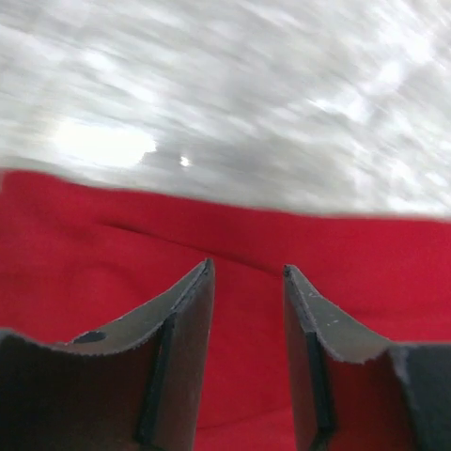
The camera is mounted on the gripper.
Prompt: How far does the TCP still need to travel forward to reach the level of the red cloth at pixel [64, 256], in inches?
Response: 2.5 inches

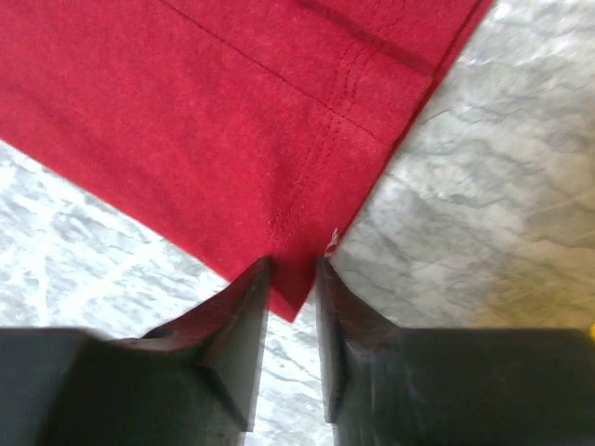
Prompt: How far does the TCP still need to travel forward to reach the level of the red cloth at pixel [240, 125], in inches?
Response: 1.3 inches

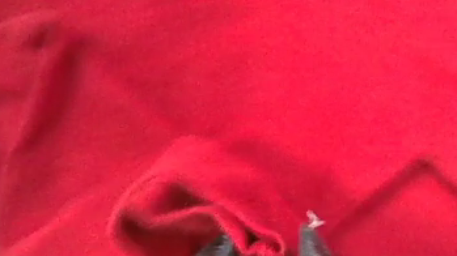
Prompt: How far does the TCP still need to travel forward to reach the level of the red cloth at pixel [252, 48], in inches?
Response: 4.1 inches

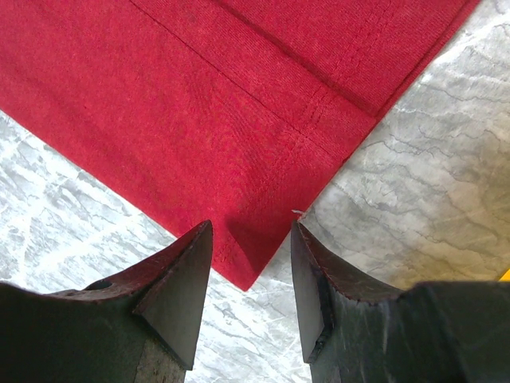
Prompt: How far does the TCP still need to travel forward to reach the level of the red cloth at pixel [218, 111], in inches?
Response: 1.6 inches

